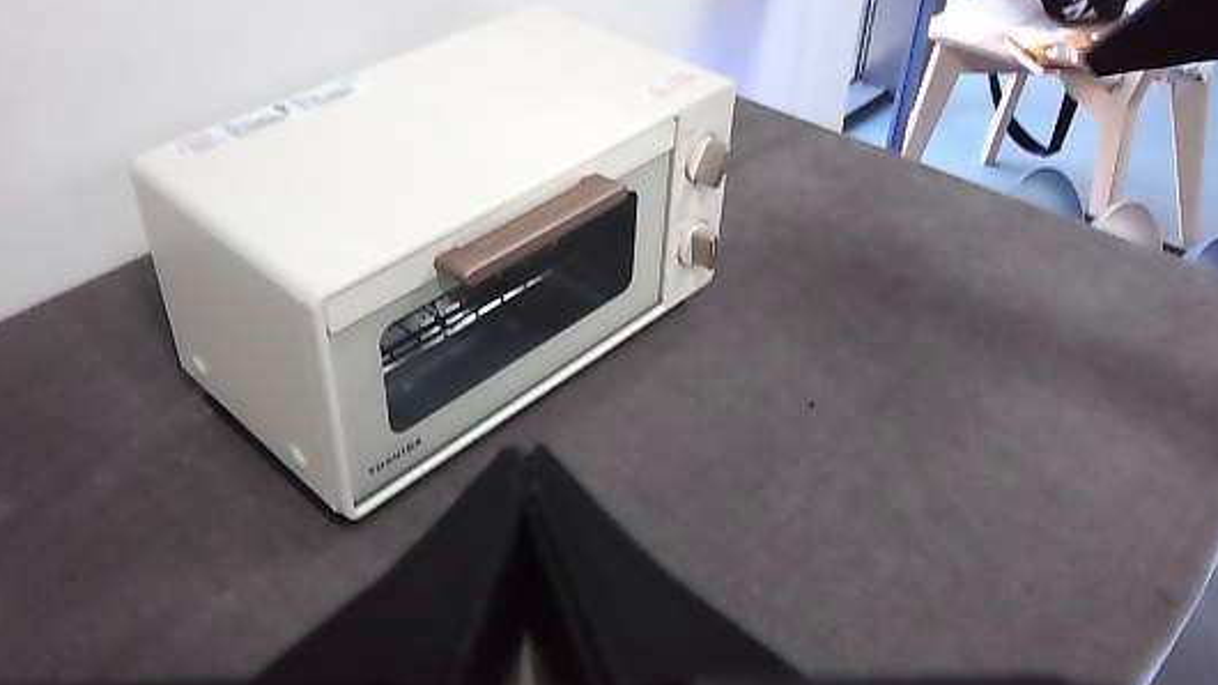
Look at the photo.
[request] What is the maximum extent of the oven?
[A] 40.8 centimetres
[B] 20.2 centimetres
[reply] [A] 40.8 centimetres
[request] From this photo, how wide is the oven?
[A] 17.5 centimetres
[B] 11.8 centimetres
[C] 26.2 centimetres
[D] 39.0 centimetres
[reply] [C] 26.2 centimetres
[request] Work out how far the oven is from the camera's viewpoint.
[A] 101.6 centimetres
[B] 58.1 centimetres
[C] 177.9 centimetres
[D] 33.2 centimetres
[reply] [B] 58.1 centimetres
